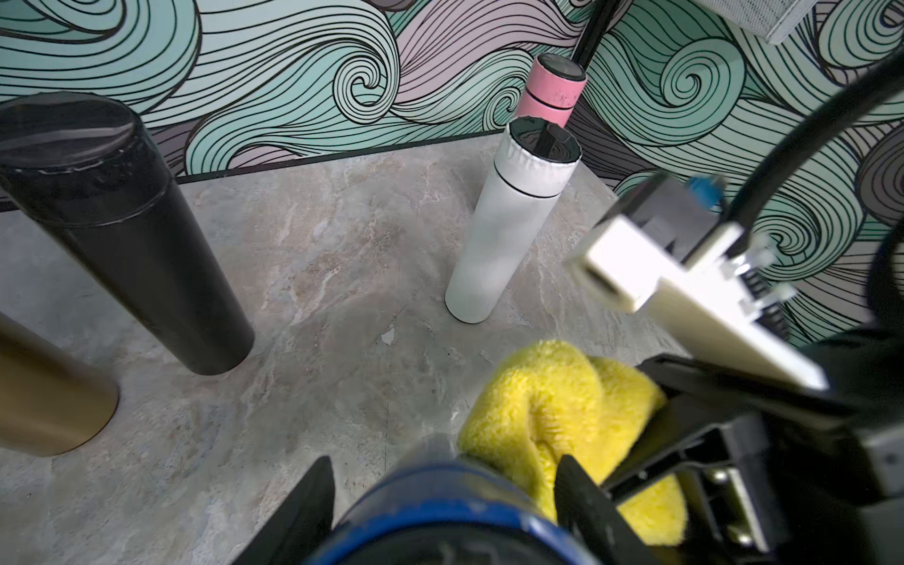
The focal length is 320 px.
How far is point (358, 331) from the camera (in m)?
0.372
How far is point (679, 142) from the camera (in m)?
0.604
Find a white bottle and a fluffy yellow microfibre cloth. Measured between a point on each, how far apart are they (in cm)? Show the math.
White bottle: at (538, 154), depth: about 23.7 cm
Fluffy yellow microfibre cloth: at (560, 403), depth: about 11.8 cm
Offset across the image: about 13.7 cm
Depth offset = 23.7 - 11.8 = 11.9 cm
Straight-line distance = sqrt(offset across the image^2 + depth offset^2) = sqrt(13.7^2 + 11.9^2) = 18.1 cm
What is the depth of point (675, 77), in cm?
57.7
